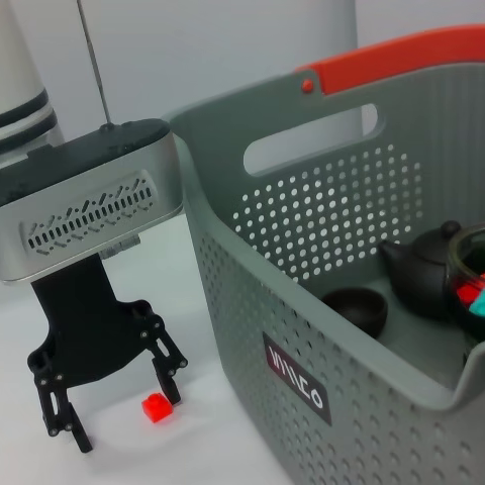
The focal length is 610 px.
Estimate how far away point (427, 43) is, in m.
0.438
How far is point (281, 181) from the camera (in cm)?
44.3
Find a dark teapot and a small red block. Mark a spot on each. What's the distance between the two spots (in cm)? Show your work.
Dark teapot: pixel (415, 265), depth ≈ 44.9 cm
Small red block: pixel (158, 406), depth ≈ 42.3 cm
Gap in the image plane ≈ 21.1 cm
Depth gap = 44.9 − 42.3 = 2.6 cm
Total distance = √(gap in the image plane² + depth gap²) = √(21.1² + 2.6²) = 21.3 cm
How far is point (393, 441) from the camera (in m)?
0.220
